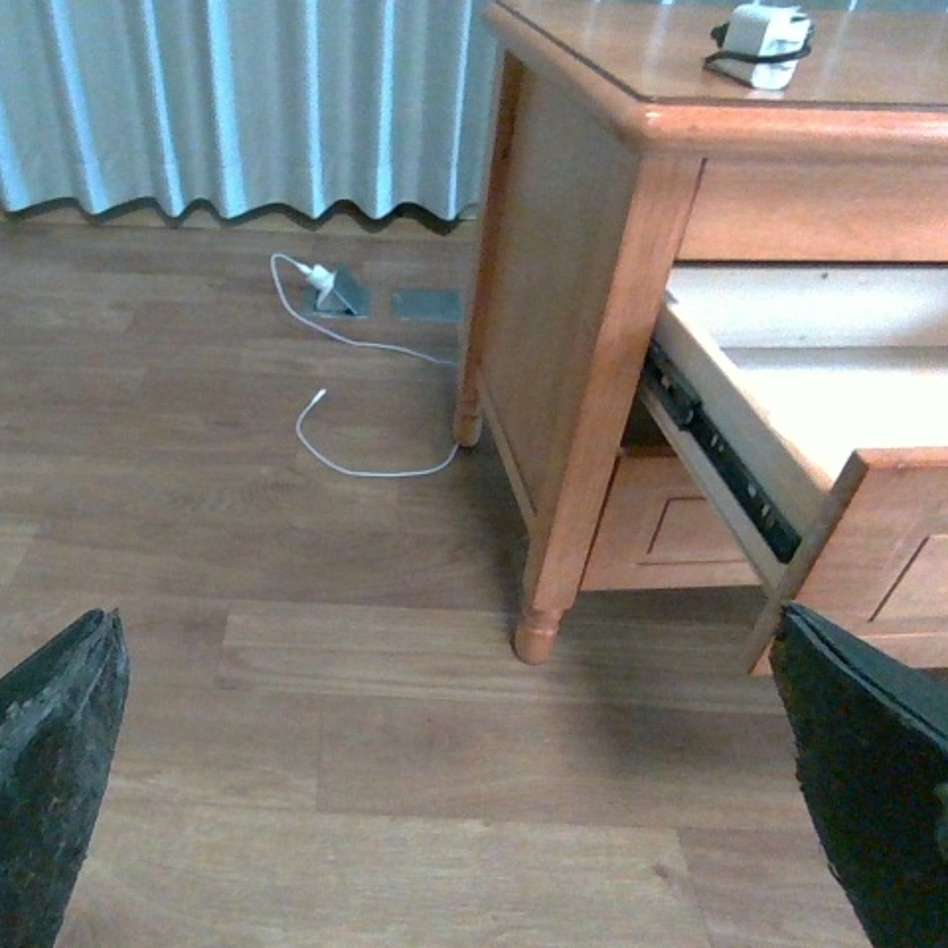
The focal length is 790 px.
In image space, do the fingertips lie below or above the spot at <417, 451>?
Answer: below
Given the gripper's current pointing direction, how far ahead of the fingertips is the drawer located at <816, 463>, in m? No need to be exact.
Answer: approximately 0.25 meters
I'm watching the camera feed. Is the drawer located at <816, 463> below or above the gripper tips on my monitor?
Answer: above
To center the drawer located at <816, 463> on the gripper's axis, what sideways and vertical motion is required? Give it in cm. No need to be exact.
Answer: 21 centimeters to the right / 11 centimeters down
